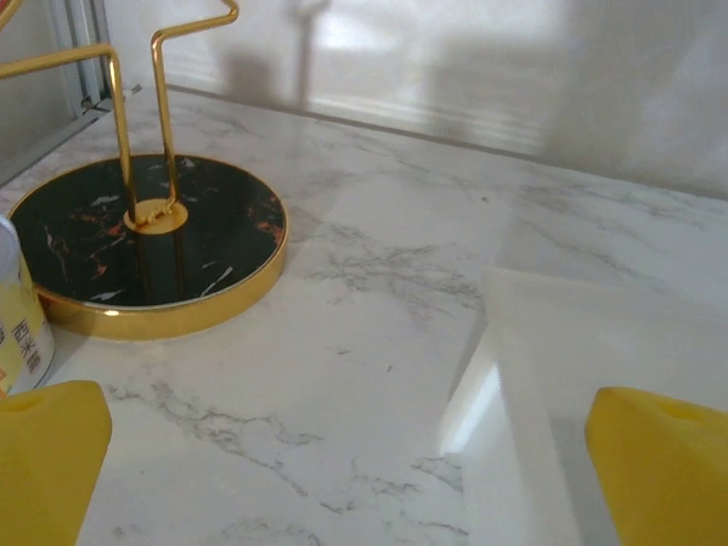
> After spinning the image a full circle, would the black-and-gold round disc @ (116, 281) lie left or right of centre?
left
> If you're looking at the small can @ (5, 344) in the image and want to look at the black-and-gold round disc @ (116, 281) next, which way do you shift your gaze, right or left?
right
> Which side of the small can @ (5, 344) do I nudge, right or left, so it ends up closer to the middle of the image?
left
